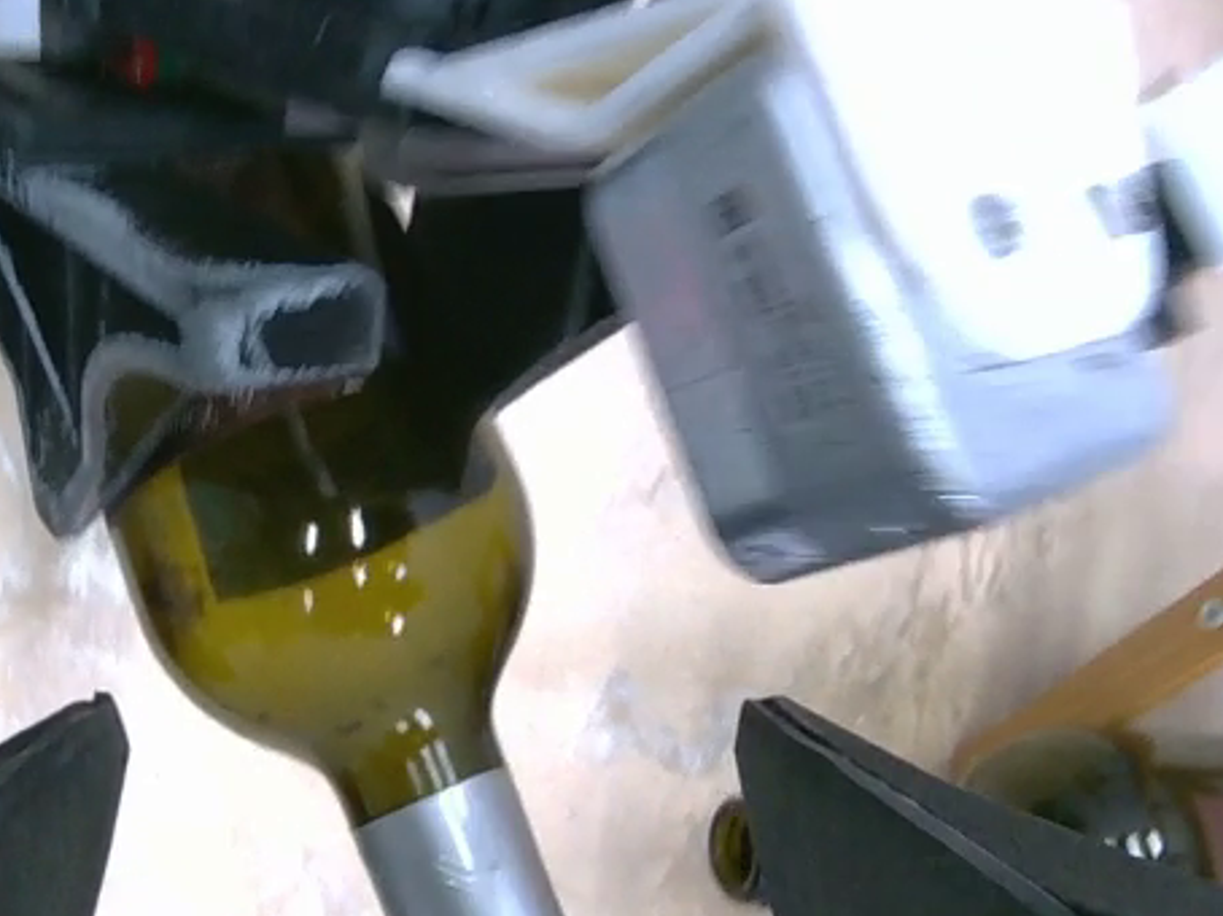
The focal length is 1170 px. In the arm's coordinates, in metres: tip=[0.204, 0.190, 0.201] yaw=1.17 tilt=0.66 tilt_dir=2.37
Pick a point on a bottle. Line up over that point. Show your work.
Bottle: pixel (1186, 804)
Where the gripper would land: (356, 634)
Error right in the image ≈ 0.235 m
Error up in the image ≈ -0.081 m
Image right, in the arm's axes = (cos(yaw), sin(yaw)) = (cos(1.17), sin(1.17)) = (0.390, 0.921)
Image up, in the arm's axes = (-sin(yaw), cos(yaw)) = (-0.921, 0.390)
Move = error right × image right + error up × image up = 0.235 × (0.390, 0.921) + (-0.081) × (-0.921, 0.390) = (0.166, 0.185) m
Target = tip + move = (0.204, 0.190) + (0.166, 0.185) = (0.370, 0.375) m
Distance to move = √(0.166² + 0.185²) = 0.249 m
Lined up before the move (within 0.02 m)? 0.249 ≥ 0.02, so no
